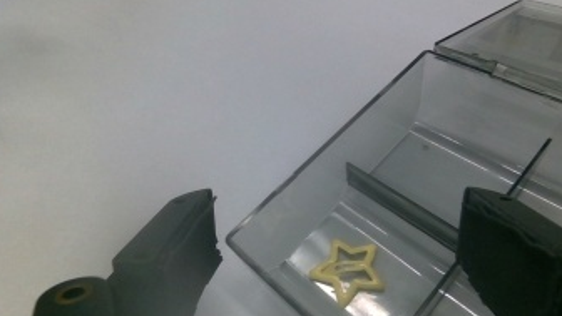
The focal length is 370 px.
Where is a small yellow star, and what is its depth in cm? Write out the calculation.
Location: (326, 273)
Edge pixels: (334, 291), (375, 246)
Size in pixels = sqrt((375 - 334)^2 + (291 - 246)^2) = 61 px
Physical size ≈ 2.6 cm
Distance from the camera = focal length * physical size / size in pixels = 370 * 2.6 / 61 = 15.8 cm
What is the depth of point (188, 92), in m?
0.246
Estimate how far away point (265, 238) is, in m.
0.141
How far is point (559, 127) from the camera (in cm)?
15.3
